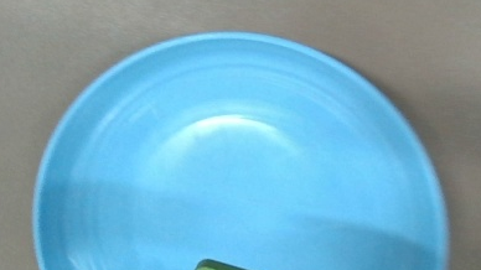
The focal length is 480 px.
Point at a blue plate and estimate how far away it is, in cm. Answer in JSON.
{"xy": [242, 149], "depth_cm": 24.3}
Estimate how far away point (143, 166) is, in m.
0.249
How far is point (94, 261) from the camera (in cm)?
25.6
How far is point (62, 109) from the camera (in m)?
0.253
